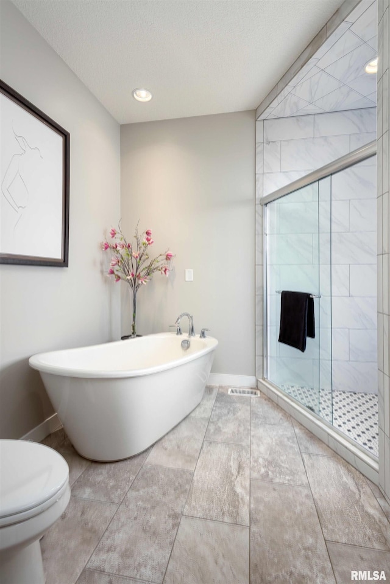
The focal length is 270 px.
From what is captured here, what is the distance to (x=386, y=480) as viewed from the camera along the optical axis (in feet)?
4.20

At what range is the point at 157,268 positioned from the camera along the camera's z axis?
266 cm

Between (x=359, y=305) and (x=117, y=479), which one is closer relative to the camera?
(x=117, y=479)

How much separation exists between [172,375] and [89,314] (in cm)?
107

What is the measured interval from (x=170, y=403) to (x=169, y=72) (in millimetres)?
2412

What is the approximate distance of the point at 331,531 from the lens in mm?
1103

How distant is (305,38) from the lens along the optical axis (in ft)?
5.88

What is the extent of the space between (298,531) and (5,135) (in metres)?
2.35

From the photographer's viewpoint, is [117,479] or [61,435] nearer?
[117,479]

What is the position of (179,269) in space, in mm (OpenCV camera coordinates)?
(-157, -230, 2746)

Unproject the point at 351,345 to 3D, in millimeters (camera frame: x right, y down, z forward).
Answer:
(1411, 479, 2451)

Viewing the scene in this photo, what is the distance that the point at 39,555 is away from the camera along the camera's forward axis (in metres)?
0.88

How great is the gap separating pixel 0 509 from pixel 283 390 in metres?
2.07

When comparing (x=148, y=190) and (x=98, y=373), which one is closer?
(x=98, y=373)

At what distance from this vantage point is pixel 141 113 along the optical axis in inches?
103

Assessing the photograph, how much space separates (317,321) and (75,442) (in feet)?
5.78

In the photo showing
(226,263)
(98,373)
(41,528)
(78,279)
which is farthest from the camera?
(226,263)

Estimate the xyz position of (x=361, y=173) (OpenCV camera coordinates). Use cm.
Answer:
(140, -100, 229)

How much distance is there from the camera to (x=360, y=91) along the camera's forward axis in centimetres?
224

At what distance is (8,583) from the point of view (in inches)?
31.6

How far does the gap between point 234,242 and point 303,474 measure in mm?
1907

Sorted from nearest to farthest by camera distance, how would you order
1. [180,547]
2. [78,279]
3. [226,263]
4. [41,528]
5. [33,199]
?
[41,528]
[180,547]
[33,199]
[78,279]
[226,263]

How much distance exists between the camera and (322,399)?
6.24 ft
